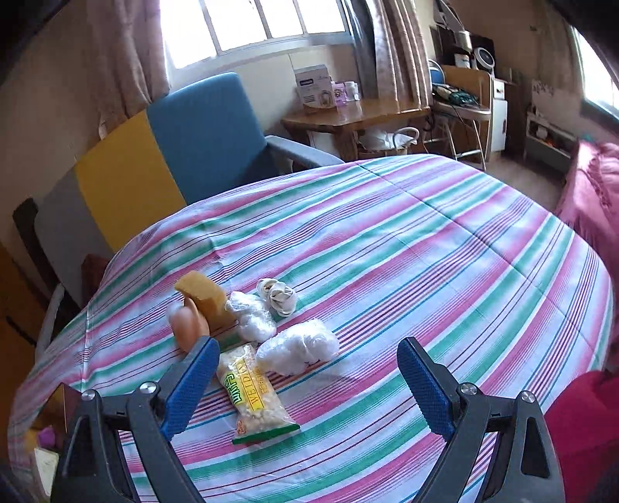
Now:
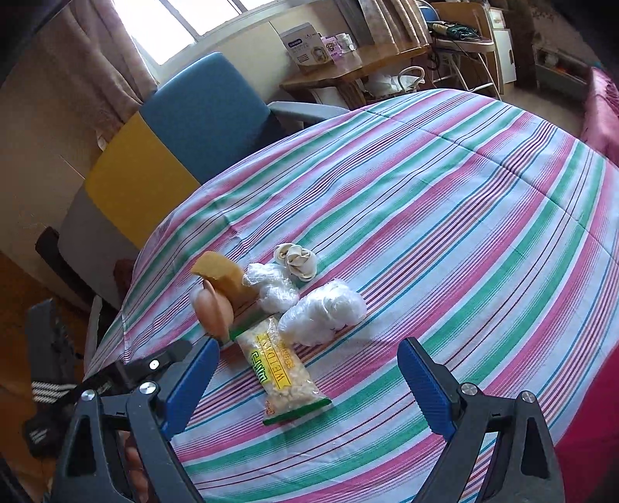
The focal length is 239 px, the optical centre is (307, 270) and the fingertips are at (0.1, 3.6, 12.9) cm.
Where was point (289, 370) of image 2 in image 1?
[262, 395]
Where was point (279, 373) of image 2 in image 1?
[253, 397]
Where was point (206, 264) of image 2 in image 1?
[190, 283]
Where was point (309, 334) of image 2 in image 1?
[285, 364]
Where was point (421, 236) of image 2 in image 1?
[393, 291]
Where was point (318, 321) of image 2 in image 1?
[295, 353]
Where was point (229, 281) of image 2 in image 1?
[212, 303]
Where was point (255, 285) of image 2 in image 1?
[237, 312]
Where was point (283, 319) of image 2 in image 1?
[263, 347]
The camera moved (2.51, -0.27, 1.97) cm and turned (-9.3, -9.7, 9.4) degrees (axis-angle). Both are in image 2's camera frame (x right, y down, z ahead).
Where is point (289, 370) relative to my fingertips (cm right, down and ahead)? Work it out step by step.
In image 1: (262, 395)
Lens distortion: large, but it has little effect on this depth
Corrected for the turn = (262, 395) rotated by (9.3, 9.7, -9.4) degrees = (321, 350)
Shift in x = 321 - 289 = 32 px
Pixels from centre = 321 - 307 = 14 px
Depth = (focal length × move right - pixels from centre × move ahead) / shift = (239 × 2.51 - 14 × 1.97) / 32 = (599.89 - 27.58) / 32 = 572.31 / 32 = 17.9 cm
Right of the camera ≈ -1.5 cm
Down from the camera ≈ 8.0 cm
Offset = (right, down, depth) - fingertips = (-1.5, 8.0, 17.9) - (0.1, 3.6, 12.9) = (-1.6, 4.4, 5.0) cm
Is that point where the fingertips would close? no
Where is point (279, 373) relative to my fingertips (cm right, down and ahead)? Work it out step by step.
In image 1: (253, 397)
Lens distortion: large, but it has little effect on this depth
Corrected for the turn = (253, 397) rotated by (9.3, 9.7, -9.4) degrees = (313, 353)
Shift in x = 313 - 279 = 34 px
Pixels from centre = 313 - 307 = 6 px
Depth = (focal length × move right - pixels from centre × move ahead) / shift = (239 × 2.51 - 6 × 1.97) / 34 = (599.89 - 11.82) / 34 = 588.07 / 34 = 17.3 cm
Right of the camera ≈ -2.2 cm
Down from the camera ≈ 8.1 cm
Offset = (right, down, depth) - fingertips = (-2.2, 8.1, 17.3) - (0.1, 3.6, 12.9) = (-2.3, 4.5, 4.4) cm
Is that point where the fingertips would close? no
